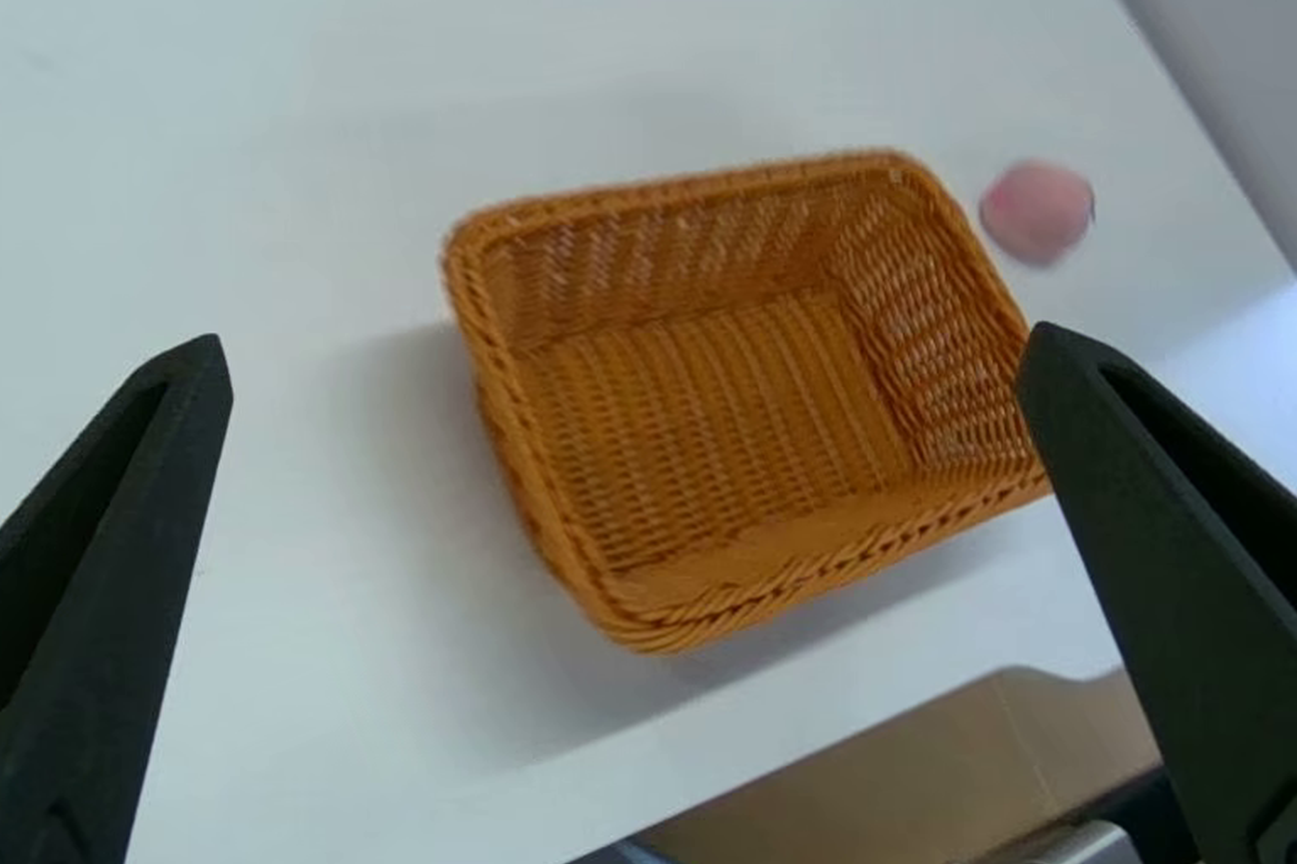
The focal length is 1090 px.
Depth comparison between the peach and the basket: which is farther?
The peach.
Hey, how wide's the basket?
0.197 m.
